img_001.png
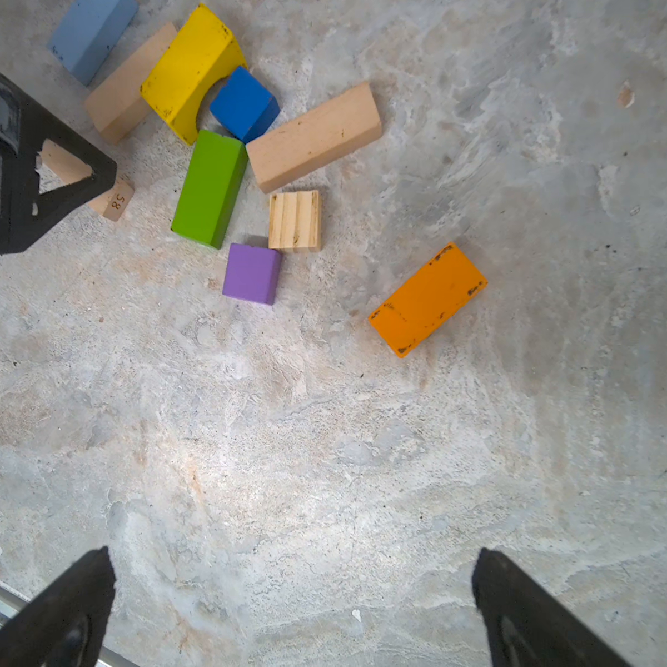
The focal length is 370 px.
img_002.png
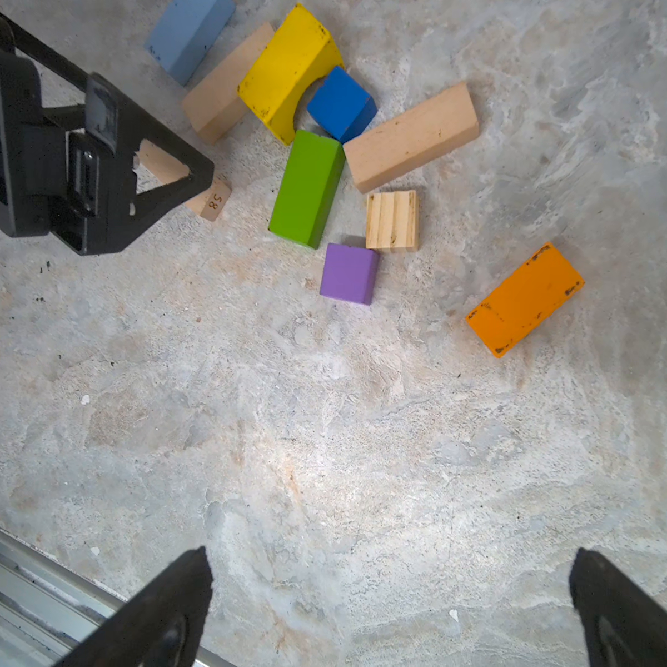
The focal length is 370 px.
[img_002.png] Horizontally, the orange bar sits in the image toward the right.
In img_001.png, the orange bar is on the right.
